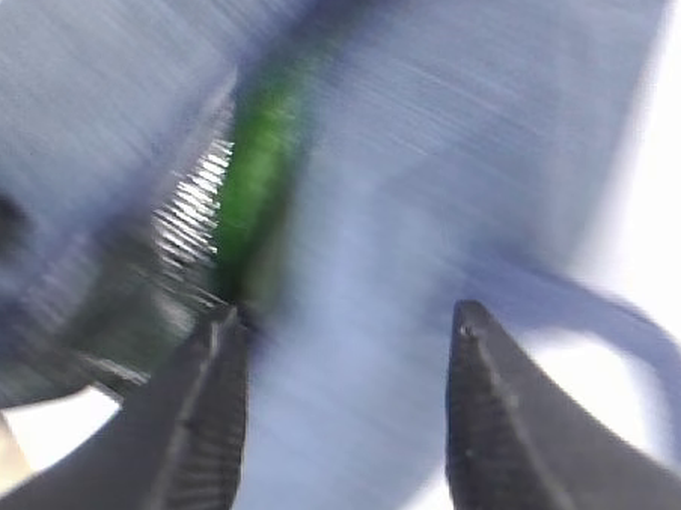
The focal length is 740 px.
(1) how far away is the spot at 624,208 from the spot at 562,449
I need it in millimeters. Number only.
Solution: 194
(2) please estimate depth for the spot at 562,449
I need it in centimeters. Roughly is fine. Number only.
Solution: 8
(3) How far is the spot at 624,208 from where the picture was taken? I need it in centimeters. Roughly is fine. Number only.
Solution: 25
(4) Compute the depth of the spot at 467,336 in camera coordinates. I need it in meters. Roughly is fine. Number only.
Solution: 0.11
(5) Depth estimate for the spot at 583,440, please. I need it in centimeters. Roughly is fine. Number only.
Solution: 8
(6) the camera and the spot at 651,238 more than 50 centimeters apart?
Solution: no
